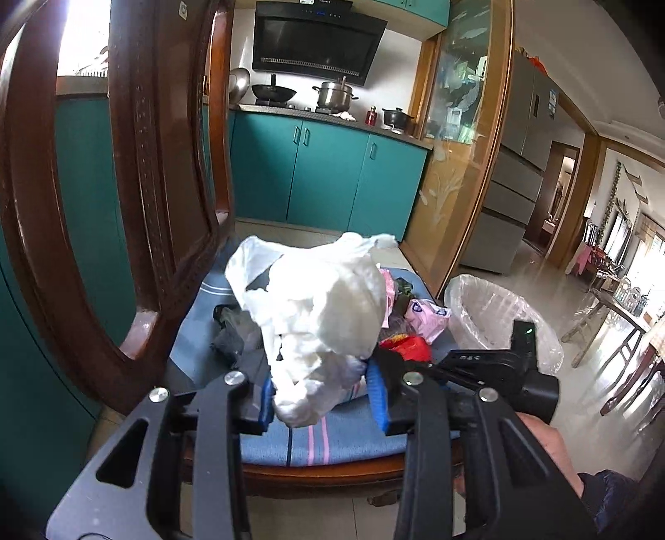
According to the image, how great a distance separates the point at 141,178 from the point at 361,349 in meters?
0.213

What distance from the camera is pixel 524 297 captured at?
157.2cm

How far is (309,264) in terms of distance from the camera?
0.086m

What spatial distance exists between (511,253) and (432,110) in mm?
1316

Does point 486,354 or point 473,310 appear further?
point 473,310

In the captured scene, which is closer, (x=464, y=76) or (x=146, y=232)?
(x=146, y=232)

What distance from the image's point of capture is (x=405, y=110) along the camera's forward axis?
5.763 feet

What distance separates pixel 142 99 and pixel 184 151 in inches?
4.21

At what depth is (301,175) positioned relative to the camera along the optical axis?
1539 mm

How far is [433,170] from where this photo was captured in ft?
4.800

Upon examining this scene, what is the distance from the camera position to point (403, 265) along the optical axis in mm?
1620

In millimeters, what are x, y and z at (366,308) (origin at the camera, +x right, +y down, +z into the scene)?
(15, 14, 86)

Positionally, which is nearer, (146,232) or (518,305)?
(146,232)

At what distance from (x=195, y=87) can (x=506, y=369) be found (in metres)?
0.452

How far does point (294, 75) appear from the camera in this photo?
1.508 m

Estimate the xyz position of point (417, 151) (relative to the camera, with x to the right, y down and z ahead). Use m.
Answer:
(0.633, -0.768, 1.486)

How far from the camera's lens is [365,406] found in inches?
10.16
